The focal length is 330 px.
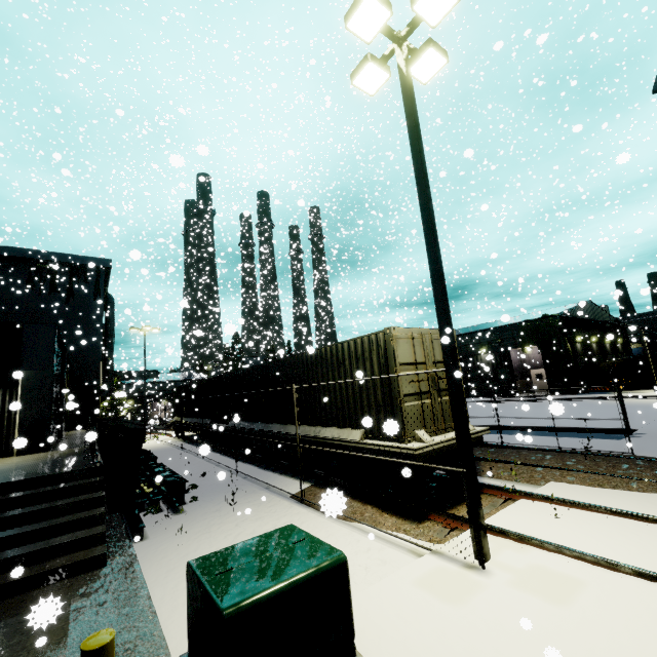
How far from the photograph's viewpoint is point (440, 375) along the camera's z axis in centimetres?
849

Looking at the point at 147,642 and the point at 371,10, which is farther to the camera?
the point at 371,10

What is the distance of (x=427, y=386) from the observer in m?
8.10

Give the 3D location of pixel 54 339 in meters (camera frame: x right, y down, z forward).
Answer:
(-11.13, 0.44, 13.37)

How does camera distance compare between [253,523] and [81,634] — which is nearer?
[81,634]

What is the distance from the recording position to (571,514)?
20.8ft

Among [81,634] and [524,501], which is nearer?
[81,634]

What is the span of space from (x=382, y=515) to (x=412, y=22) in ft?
33.8

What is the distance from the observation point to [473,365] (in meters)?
39.8

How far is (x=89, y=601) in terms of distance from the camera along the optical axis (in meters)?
5.11

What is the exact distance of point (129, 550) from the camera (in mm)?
6812

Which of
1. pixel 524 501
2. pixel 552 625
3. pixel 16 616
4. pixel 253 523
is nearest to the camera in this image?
pixel 552 625

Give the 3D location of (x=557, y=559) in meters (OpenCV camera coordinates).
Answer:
(3.42, 3.45, 4.89)

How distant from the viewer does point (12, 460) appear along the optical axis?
11086mm

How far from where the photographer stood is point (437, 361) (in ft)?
28.0

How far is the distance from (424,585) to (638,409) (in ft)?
79.4

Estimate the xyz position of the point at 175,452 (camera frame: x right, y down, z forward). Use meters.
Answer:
(-9.52, 7.67, 20.38)

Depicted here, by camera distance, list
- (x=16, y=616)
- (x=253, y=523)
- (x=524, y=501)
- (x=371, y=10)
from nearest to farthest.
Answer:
(x=16, y=616), (x=371, y=10), (x=524, y=501), (x=253, y=523)

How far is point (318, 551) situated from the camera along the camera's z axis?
12.1ft

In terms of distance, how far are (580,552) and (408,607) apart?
2776mm

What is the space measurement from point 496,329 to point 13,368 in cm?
4019

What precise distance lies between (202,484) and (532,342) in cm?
3465

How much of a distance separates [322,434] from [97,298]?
90.2 ft
